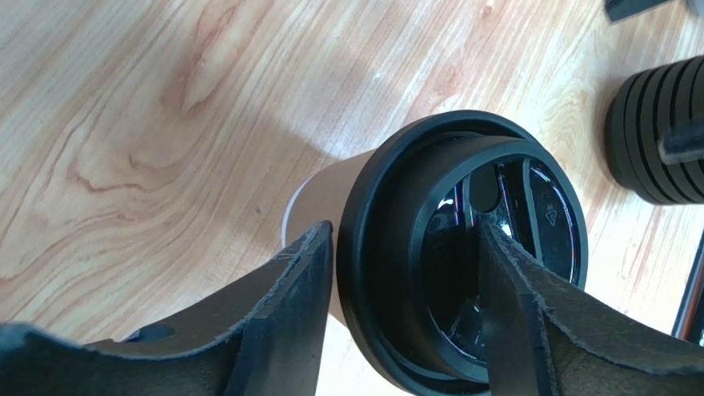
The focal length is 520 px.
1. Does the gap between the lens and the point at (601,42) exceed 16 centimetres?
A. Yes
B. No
A
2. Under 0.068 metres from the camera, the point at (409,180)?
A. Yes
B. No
B
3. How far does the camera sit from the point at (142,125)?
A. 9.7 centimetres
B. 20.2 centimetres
B
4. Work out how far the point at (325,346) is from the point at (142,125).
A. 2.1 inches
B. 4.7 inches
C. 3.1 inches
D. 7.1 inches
B
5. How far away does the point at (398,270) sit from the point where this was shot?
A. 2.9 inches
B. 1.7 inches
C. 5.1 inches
C
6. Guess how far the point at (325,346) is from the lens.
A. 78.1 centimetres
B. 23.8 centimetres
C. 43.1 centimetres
B
